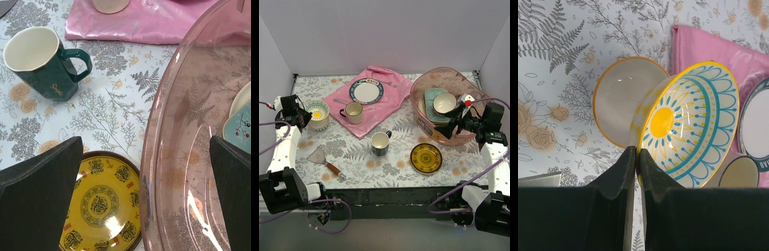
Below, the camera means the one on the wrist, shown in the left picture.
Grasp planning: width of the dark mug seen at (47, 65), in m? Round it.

0.08 meters.

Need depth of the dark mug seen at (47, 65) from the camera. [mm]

317 millimeters.

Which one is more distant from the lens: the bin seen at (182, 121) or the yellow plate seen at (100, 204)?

The bin.

